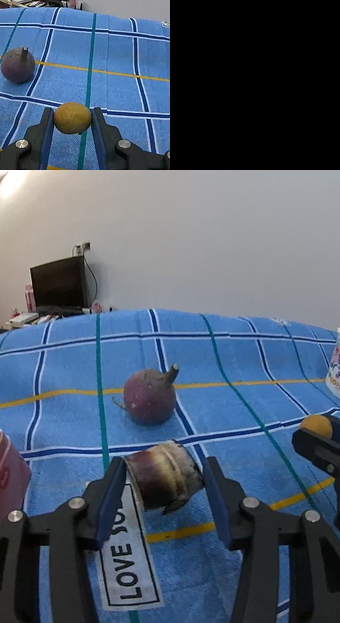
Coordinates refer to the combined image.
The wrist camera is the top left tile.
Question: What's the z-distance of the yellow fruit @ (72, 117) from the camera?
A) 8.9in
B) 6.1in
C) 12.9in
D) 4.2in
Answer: D)

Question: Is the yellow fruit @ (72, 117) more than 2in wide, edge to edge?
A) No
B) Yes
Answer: A)

